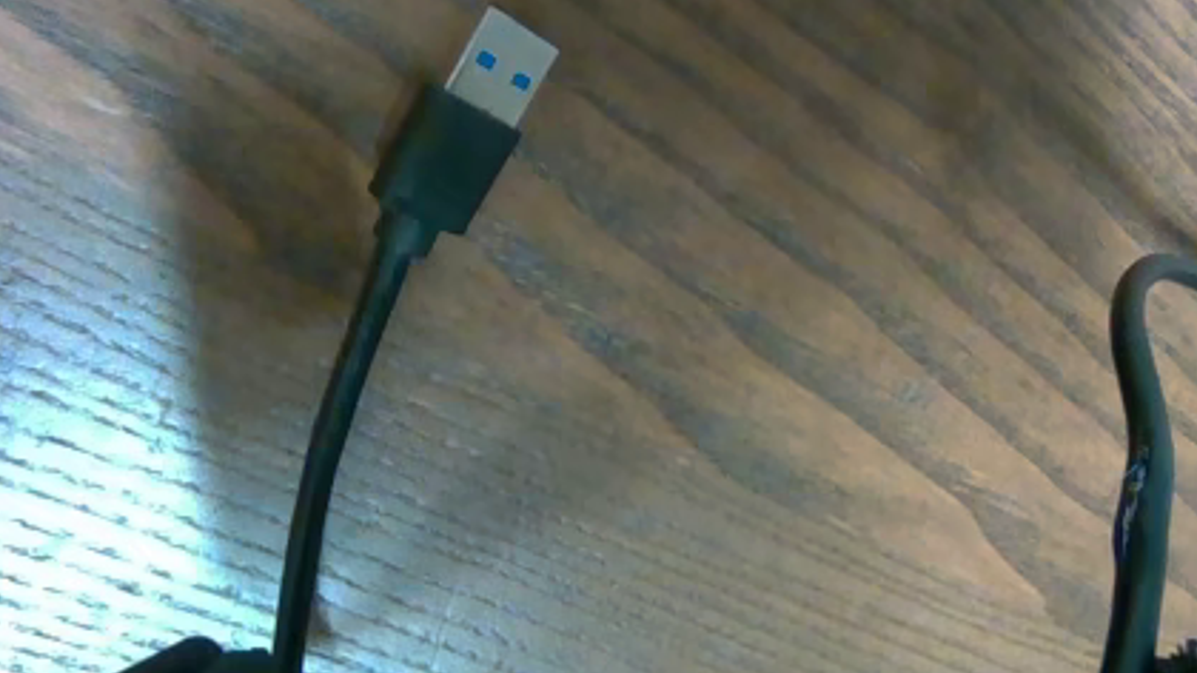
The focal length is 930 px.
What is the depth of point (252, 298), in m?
0.13
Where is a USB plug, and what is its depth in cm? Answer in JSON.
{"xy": [454, 144], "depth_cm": 12.7}
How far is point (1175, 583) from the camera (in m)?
0.20
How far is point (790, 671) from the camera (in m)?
0.17
